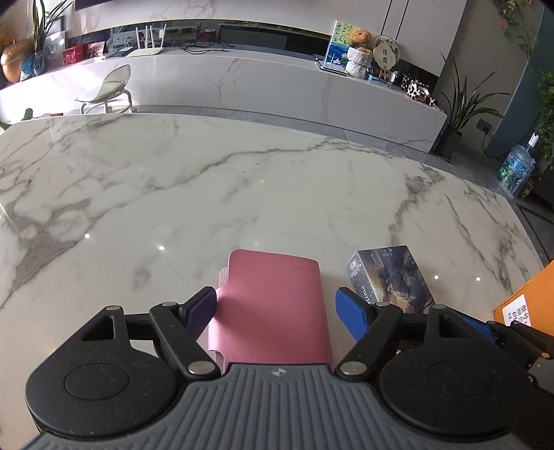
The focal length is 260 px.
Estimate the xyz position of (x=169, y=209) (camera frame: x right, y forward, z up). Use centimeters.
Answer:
(-10.2, 22.8, 2.1)

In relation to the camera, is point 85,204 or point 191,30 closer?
point 85,204

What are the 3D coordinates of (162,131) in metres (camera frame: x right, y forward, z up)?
(-0.162, 0.316, 0.139)

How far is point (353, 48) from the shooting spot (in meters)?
1.097

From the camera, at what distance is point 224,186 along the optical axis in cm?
26.1

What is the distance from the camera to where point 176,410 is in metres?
0.045

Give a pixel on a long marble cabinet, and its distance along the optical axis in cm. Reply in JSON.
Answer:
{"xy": [242, 83], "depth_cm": 116.7}

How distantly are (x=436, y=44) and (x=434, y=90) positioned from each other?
338 mm

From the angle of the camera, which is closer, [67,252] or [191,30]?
[67,252]

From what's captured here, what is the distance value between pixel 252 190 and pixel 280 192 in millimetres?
29

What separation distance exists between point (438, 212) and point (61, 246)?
44.2 centimetres

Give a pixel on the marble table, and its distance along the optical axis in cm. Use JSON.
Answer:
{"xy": [173, 194], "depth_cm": 24.2}

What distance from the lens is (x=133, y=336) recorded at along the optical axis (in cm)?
8.4

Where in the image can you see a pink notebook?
[274,305]

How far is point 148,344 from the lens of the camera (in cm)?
14.6

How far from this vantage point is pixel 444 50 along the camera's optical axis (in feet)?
3.546

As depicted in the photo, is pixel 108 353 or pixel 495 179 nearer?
pixel 108 353

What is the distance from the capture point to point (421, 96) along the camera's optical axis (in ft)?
3.937

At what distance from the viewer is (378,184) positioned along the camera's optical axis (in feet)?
1.037

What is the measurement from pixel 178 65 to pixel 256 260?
53.35 inches
